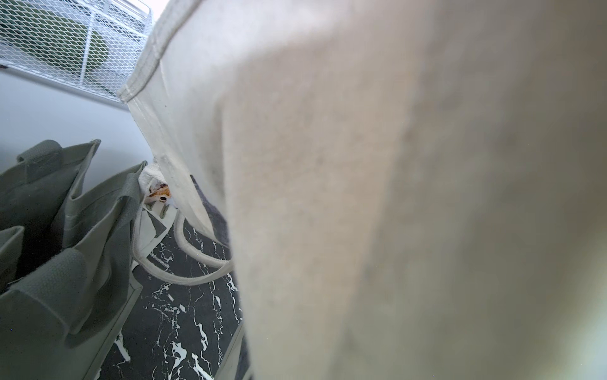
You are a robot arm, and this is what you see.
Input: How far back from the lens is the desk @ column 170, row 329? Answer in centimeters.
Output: Around 43.8 cm.
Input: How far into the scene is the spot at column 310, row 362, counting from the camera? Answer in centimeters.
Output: Roughly 6.1 cm.
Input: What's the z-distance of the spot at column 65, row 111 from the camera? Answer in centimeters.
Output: About 38.4 cm.
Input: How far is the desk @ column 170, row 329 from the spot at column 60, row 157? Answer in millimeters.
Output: Somewhere around 362 mm.
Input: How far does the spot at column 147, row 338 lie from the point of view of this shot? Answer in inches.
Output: 16.0 in.
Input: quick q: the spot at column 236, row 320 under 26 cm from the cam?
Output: no
